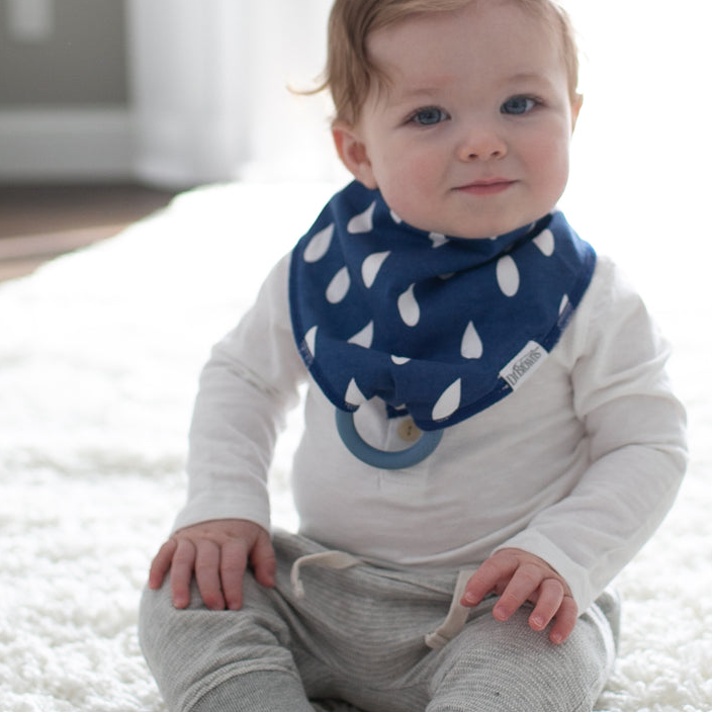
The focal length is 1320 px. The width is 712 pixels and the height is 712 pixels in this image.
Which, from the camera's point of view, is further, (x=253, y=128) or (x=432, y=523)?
(x=253, y=128)

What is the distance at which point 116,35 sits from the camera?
3405 millimetres

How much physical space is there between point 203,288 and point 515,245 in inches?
46.5

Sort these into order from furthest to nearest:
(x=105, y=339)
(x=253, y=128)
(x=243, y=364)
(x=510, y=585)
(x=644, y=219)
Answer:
(x=253, y=128)
(x=644, y=219)
(x=105, y=339)
(x=243, y=364)
(x=510, y=585)

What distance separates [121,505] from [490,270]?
0.47m

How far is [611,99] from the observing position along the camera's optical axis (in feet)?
9.45

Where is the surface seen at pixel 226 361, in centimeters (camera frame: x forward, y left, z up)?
(93, 9, 0)

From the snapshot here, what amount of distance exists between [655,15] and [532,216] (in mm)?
2125

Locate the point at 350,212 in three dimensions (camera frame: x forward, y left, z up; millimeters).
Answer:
(904, 4, 98)

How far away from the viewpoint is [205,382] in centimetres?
92

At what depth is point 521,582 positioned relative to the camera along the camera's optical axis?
0.72 meters

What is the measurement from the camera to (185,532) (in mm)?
831

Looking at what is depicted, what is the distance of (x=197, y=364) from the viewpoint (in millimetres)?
1592

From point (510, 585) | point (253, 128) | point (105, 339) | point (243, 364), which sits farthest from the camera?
point (253, 128)

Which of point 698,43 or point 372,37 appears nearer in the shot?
point 372,37

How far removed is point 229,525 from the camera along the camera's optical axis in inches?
32.8

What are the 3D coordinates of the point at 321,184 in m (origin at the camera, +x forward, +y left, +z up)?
(3.03, 0.08, 0.39)

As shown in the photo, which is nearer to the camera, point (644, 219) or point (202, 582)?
point (202, 582)

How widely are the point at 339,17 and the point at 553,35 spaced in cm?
14

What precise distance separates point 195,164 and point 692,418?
2054mm

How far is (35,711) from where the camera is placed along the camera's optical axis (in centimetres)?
80

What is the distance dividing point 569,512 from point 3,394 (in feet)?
2.85

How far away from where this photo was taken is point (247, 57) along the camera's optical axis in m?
3.13
